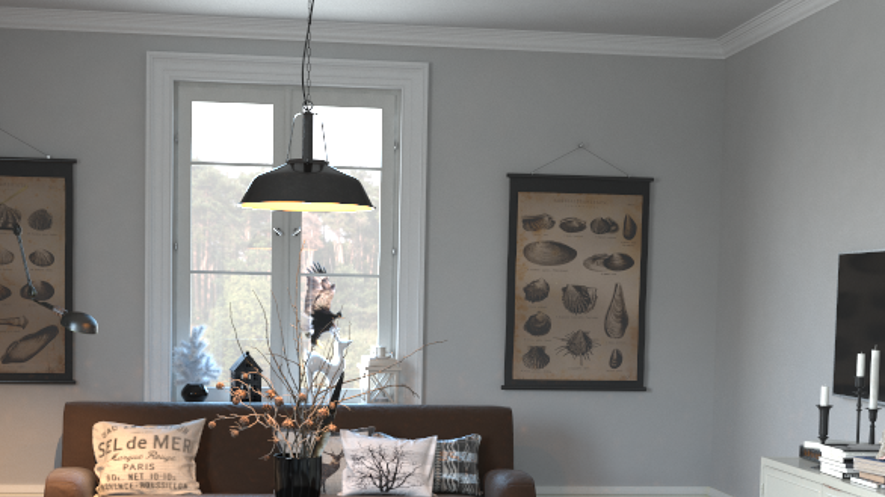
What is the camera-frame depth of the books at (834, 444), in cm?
509.3
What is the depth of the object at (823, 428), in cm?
486.7
